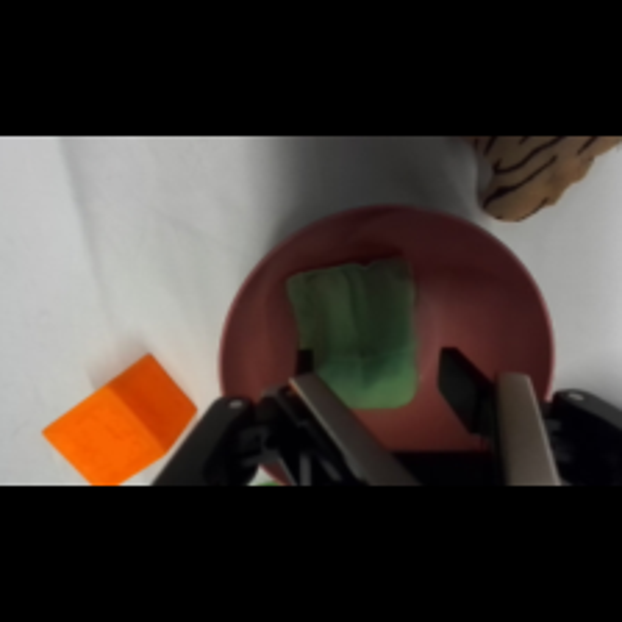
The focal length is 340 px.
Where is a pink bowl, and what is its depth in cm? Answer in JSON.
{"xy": [487, 292], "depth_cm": 19.4}
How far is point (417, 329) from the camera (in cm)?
22.7
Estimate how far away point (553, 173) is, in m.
0.158
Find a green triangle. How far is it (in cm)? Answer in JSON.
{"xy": [356, 334], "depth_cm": 19.1}
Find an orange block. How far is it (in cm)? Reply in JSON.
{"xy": [123, 423], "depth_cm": 20.2}
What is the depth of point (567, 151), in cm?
14.7
